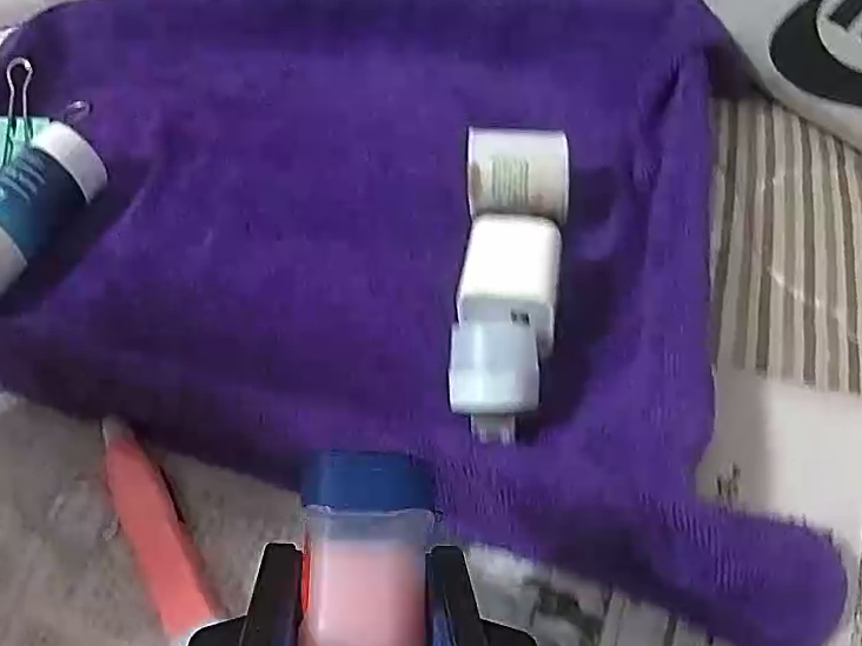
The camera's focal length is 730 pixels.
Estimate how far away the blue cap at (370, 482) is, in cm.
10.8
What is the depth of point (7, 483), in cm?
21.7
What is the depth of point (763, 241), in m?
0.22
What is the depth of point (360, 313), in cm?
22.2
